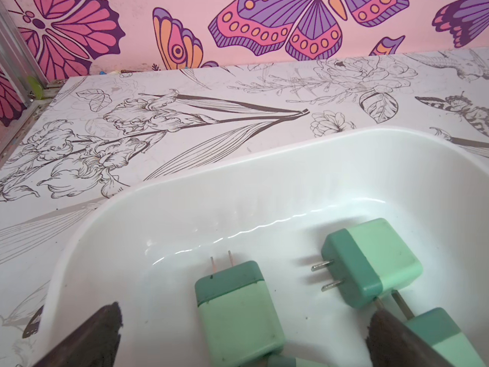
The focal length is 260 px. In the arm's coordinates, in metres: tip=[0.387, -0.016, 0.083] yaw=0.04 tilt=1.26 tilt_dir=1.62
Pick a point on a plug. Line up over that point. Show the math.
Plug: pixel (240, 322)
Where the gripper would land: (248, 357)
Error right in the image ≈ -0.004 m
Error up in the image ≈ 0.015 m
Image right, in the arm's axes = (cos(yaw), sin(yaw)) = (cos(0.04), sin(0.04)) = (0.999, 0.040)
Image up, in the arm's axes = (-sin(yaw), cos(yaw)) = (-0.040, 0.999)
Move = error right * image right + error up * image up = -0.004 * (0.999, 0.040) + 0.015 * (-0.040, 0.999) = (-0.005, 0.015) m
Goal = tip + move = (0.387, -0.016) + (-0.005, 0.015) = (0.382, -0.001) m
Length of the move = sqrt((-0.005)^2 + 0.015^2) = 0.016 m
Lined up already (within 0.02 m)? 0.016 < 0.02, so yes
